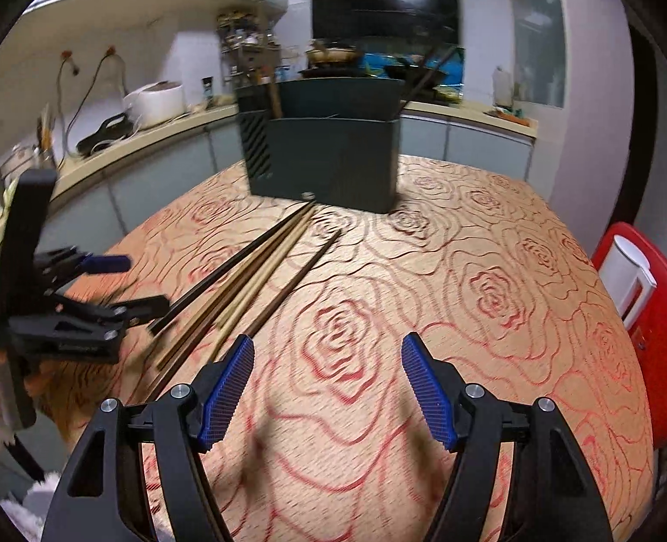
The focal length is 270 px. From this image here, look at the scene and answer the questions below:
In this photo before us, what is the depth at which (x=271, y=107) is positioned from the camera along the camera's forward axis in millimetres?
281

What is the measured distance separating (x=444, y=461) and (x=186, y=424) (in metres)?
0.129

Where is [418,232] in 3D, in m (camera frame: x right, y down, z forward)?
(0.094, -0.042, 0.285)

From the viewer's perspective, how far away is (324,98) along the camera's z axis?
11.29 inches

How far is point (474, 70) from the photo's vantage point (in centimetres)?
104.5

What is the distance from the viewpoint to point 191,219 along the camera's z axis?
0.326m

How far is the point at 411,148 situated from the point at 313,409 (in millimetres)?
1123

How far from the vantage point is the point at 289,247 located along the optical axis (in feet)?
0.845

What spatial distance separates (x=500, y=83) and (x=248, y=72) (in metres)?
1.399

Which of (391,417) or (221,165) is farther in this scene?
(221,165)

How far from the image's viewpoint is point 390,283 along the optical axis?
22.1 cm

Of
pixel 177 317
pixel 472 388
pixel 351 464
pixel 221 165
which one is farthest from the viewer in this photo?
pixel 221 165

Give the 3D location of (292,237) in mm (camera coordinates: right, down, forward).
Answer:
(-42, -35, 272)

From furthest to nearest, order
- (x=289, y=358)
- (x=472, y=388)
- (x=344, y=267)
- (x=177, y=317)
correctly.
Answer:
(x=344, y=267) → (x=177, y=317) → (x=289, y=358) → (x=472, y=388)

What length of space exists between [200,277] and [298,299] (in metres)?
0.103

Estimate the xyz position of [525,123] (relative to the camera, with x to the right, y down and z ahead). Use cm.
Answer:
(83.0, -63.3, 78.8)

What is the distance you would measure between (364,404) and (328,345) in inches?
1.92

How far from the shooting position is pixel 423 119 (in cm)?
92.4

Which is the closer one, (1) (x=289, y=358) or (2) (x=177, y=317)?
(1) (x=289, y=358)

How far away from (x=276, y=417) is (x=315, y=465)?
3.6 cm

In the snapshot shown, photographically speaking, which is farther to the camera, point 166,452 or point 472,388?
point 472,388

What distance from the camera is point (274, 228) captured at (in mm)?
288

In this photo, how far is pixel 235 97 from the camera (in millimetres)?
284
